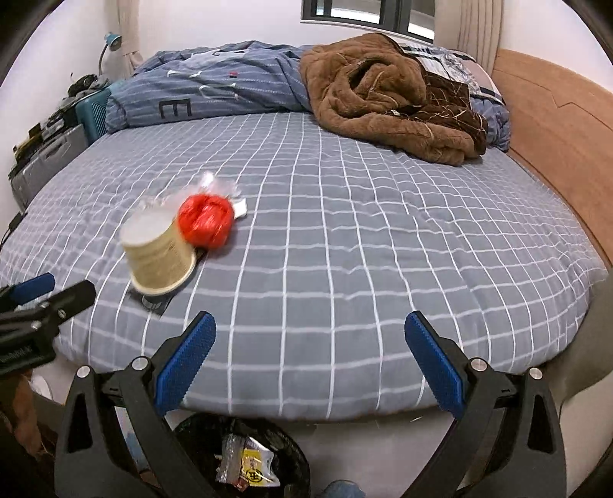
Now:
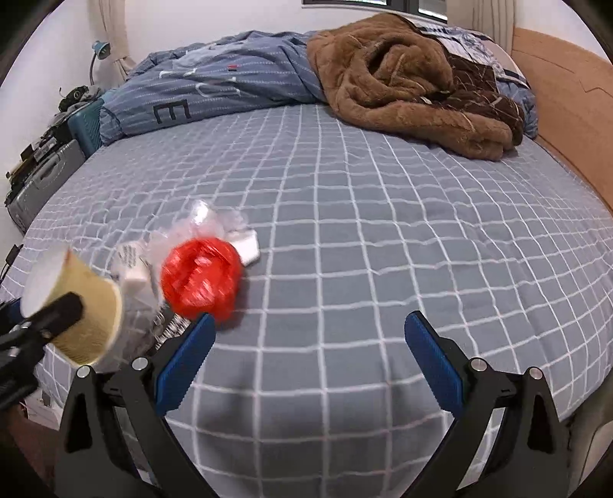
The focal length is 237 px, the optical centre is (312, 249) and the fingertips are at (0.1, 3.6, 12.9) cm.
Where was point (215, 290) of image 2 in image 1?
[216, 223]
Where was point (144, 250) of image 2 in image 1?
[158, 206]
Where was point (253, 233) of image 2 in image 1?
[243, 199]
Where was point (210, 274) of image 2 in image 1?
[214, 213]
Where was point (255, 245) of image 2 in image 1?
[244, 207]
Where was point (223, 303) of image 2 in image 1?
[220, 232]
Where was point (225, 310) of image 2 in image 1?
[222, 236]
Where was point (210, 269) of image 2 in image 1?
[213, 211]
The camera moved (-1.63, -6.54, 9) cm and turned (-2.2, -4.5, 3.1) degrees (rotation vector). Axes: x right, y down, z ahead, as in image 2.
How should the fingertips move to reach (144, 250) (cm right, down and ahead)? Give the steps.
Same point in image 1: (158, 206)
Lens distortion: too large to triangulate
Depth by eye ≈ 22.3 cm
Right of the camera ≈ -19.5 cm
Down from the camera ≈ 0.1 cm
Offset = (right, down, depth) − fingertips = (-19.5, 0.1, 22.3) − (0.1, 3.6, 12.9) = (-19.6, -3.5, 9.4) cm
Between the fingers? no
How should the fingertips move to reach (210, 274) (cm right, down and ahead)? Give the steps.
Same point in image 1: (214, 213)
Lens distortion: too large to triangulate
Depth by eye ≈ 17.2 cm
Right of the camera ≈ -8.0 cm
Down from the camera ≈ 1.9 cm
Offset = (right, down, depth) − fingertips = (-8.0, 1.9, 17.2) − (0.1, 3.6, 12.9) = (-8.1, -1.7, 4.3) cm
Between the fingers? no
